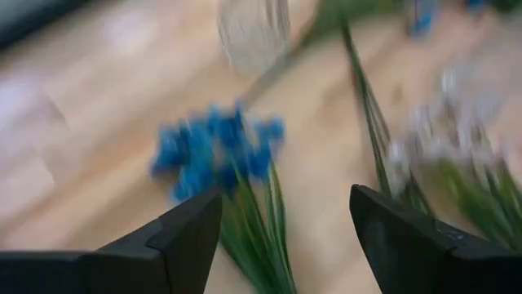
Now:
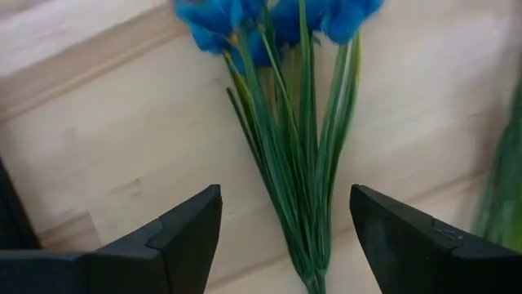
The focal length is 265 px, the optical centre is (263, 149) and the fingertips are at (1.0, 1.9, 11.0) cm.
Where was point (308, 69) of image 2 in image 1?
[249, 193]
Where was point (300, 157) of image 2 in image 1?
[264, 248]
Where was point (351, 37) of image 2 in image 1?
[268, 170]
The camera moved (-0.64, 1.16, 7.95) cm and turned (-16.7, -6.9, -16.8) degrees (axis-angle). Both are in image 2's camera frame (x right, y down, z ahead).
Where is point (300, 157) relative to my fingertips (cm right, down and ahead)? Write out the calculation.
Match in image 1: (264, 248)
Lens distortion: small
Corrected for the turn = (264, 248) rotated by (16.7, 6.9, 16.8) degrees = (279, 168)
Shift in x = 279 - 300 = -21 px
Pixels from centre = 279 - 263 = 16 px
Depth = (focal length * move right - pixels from centre * move ahead) / shift = (265 * (-0.64) - 16 * 7.95) / (-21) = (-169.6 - 127.2) / (-21) = -296.8 / (-21) = 14.1 cm
Right of the camera = (x - centre x) * depth / focal length = (300 - 263) * 14.1 / 265 = 2.0 cm
Down from the camera = (y - centre y) * depth / focal length = (157 - 149) * 14.1 / 265 = 0.4 cm
Offset = (right, down, depth) - fingertips = (2.0, 0.4, 14.1) - (1.0, 1.9, 11.0) = (1.0, -1.5, 3.1) cm
Would the fingertips close on that exact spot? no
